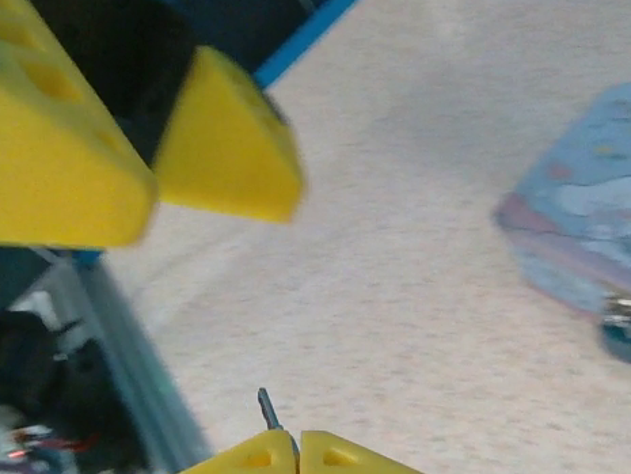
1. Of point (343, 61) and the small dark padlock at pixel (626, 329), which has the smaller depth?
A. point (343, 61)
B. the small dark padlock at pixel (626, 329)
B
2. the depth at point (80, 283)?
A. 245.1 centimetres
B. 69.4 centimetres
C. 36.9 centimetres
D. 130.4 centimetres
B
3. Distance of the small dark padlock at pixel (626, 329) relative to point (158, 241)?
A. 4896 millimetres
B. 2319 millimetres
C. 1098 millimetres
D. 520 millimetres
D
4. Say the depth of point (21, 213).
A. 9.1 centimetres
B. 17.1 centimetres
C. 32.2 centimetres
A
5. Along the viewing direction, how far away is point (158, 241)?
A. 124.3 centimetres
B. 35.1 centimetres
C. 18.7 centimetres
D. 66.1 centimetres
D
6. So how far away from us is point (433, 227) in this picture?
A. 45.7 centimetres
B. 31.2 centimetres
A
